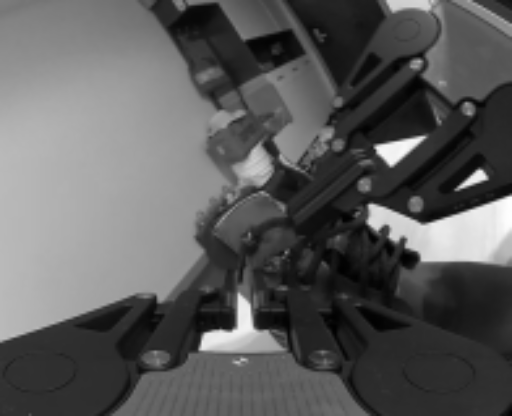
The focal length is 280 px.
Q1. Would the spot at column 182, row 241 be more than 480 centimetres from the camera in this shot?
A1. no

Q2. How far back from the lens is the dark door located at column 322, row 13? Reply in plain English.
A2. Looks like 279 centimetres.

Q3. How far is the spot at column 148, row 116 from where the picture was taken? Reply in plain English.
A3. The depth is 193 centimetres.

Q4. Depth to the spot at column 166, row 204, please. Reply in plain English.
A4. About 198 centimetres.

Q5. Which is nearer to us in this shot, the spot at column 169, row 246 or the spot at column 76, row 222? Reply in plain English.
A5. the spot at column 76, row 222

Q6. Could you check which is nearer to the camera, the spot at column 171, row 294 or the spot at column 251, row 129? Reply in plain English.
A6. It's the spot at column 171, row 294.

